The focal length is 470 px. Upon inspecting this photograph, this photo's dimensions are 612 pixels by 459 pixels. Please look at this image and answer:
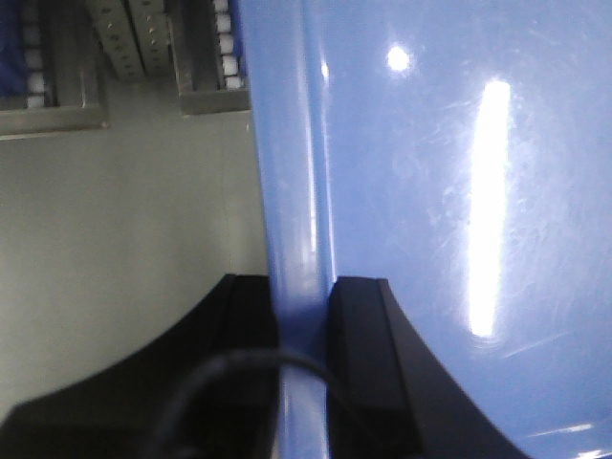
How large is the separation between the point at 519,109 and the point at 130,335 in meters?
1.11

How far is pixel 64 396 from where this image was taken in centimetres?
6.4

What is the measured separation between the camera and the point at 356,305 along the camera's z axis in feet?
0.33

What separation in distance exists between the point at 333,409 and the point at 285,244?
0.04 meters

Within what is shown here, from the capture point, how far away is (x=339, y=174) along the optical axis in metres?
0.17

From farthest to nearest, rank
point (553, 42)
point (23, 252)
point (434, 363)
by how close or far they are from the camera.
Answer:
point (23, 252) > point (553, 42) > point (434, 363)

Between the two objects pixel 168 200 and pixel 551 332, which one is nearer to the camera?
pixel 551 332

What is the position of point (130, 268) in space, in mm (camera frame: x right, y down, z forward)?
(-370, 133, 1072)

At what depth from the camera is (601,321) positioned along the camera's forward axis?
200 millimetres

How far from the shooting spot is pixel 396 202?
16.9 cm

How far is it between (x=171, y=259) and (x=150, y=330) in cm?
17.5

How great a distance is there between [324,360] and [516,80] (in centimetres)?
12.5

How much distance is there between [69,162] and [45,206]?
11.1 centimetres

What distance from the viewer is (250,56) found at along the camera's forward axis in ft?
0.38

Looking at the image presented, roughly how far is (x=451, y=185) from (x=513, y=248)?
0.04 metres

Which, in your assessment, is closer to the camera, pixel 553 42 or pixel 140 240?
pixel 553 42

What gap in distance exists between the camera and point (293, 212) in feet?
0.38

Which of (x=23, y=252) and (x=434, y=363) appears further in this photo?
(x=23, y=252)

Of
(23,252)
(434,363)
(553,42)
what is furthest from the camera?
(23,252)

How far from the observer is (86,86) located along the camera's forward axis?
3.414 feet

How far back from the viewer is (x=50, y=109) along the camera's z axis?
104.3 centimetres

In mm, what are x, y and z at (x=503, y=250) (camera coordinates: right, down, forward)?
(80, 16, 182)

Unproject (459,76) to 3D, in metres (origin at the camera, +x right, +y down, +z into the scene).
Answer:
(0.058, -0.046, 0.166)
